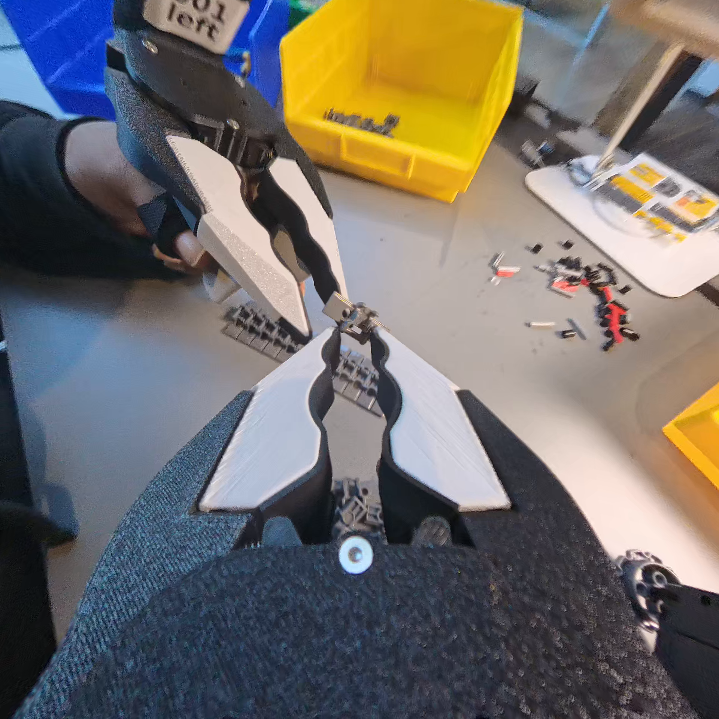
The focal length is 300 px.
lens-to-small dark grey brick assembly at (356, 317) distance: 14.4 cm
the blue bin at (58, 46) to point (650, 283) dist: 65.3 cm
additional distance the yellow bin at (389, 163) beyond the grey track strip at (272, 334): 7.4 cm
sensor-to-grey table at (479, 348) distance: 26.2 cm
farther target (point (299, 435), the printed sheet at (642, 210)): The printed sheet at (642, 210)
